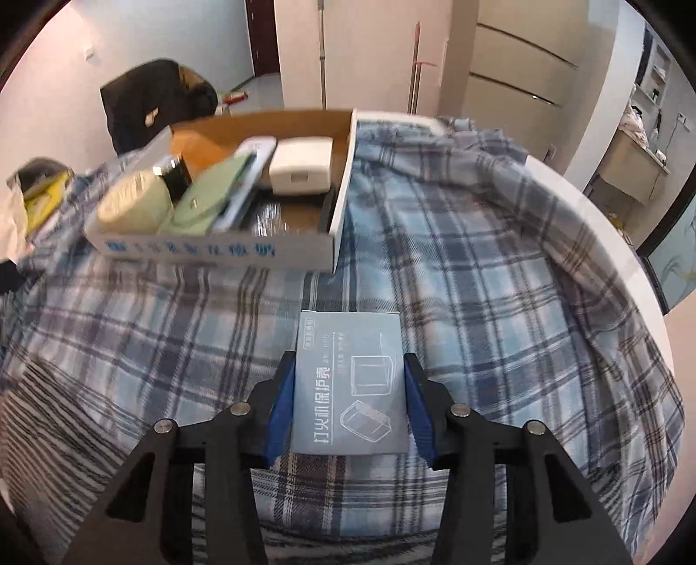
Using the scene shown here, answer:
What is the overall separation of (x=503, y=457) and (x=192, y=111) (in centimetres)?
156.6

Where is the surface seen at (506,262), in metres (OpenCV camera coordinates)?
(0.127, -0.022, 0.185)

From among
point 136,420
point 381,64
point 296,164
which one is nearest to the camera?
point 136,420

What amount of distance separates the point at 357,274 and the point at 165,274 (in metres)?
0.150

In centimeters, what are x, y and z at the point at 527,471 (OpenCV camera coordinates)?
(4.9, 5.0, 4.8)

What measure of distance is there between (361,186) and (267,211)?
8.6 centimetres

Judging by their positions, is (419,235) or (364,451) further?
(419,235)

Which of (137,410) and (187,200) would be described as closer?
(137,410)

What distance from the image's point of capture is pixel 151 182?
0.165 metres

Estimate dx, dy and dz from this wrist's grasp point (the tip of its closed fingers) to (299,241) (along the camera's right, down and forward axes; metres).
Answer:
(-0.028, -0.064, 0.022)

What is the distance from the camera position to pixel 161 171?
18.5 centimetres

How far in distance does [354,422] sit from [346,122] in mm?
273

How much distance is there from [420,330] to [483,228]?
118 millimetres

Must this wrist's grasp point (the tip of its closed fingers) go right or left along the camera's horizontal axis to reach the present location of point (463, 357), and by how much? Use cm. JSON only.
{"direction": "right", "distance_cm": 6.8}

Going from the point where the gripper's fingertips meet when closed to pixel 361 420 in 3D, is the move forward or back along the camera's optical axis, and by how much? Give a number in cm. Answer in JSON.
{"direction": "back", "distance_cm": 3.2}

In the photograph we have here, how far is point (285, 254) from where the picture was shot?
16.2 centimetres

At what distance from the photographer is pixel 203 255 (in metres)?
0.167

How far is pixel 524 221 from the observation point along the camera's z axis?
192 millimetres

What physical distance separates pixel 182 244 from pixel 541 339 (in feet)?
0.851

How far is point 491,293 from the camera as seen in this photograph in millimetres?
171

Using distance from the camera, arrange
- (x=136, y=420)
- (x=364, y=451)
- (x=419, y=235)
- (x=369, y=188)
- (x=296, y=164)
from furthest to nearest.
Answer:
(x=369, y=188) > (x=419, y=235) > (x=296, y=164) > (x=136, y=420) > (x=364, y=451)

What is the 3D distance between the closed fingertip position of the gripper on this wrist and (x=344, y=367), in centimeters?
2.2

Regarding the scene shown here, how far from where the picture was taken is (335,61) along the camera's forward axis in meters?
1.078

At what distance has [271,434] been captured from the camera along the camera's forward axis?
0.235 ft

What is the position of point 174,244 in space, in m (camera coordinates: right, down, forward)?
(-0.120, -0.032, 0.157)

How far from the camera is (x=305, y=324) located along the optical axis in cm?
11.8
